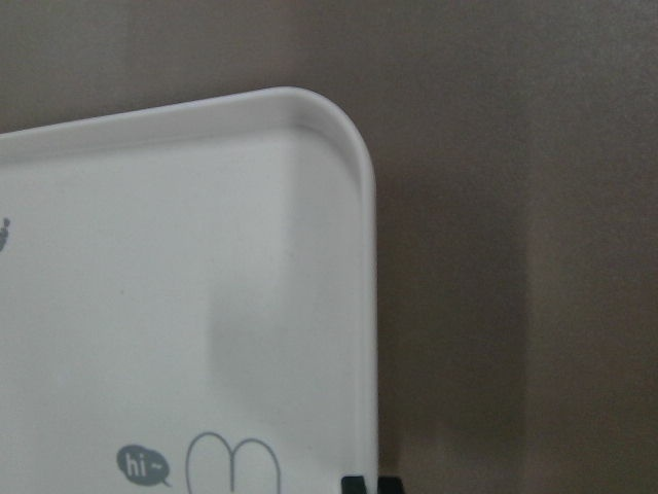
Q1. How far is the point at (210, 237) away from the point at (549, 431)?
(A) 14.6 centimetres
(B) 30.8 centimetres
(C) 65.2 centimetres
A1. A

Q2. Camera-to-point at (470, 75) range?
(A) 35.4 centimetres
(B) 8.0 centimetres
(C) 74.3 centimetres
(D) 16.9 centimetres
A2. D

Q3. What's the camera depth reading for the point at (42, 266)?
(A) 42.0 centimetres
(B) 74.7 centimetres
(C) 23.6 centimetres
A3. C

